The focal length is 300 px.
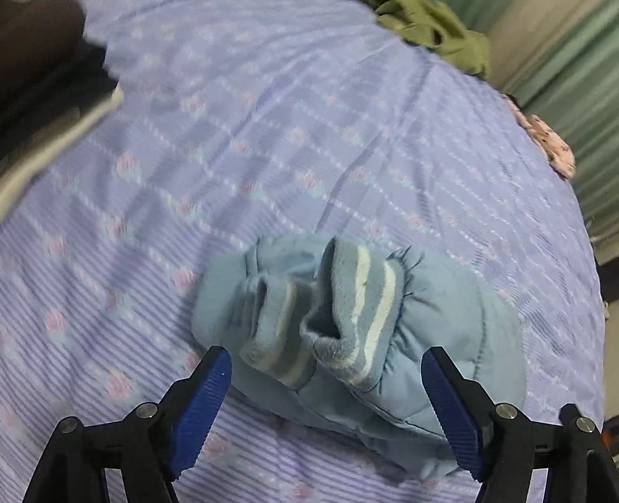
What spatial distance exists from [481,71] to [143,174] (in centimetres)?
117.3

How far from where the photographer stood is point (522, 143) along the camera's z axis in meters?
0.760

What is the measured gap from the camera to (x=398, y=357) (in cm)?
14.8

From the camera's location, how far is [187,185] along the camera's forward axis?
0.267 metres

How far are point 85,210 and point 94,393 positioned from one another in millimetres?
160

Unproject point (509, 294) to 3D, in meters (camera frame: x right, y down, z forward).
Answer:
(0.287, 0.059, 0.365)

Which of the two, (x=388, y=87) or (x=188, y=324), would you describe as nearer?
(x=188, y=324)

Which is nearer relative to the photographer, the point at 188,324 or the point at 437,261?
the point at 437,261

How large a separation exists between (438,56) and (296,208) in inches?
34.76

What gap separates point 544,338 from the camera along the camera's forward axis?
37.1cm

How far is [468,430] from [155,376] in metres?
0.207

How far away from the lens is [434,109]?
50.3 centimetres

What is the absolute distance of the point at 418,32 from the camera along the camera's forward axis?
743mm

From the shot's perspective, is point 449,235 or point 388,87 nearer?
point 449,235

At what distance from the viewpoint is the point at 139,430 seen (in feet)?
0.193

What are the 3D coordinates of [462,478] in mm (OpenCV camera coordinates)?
(159, 239, 222)

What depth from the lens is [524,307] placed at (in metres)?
0.373

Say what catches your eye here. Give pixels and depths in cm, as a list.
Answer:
- olive garment [428, 31]: 74.1 cm
- pink garment [551, 144]: 89.0 cm
- striped cuffs [355, 302]: 14.5 cm
- bedspread [281, 125]: 33.6 cm
- light blue pants [433, 311]: 15.6 cm
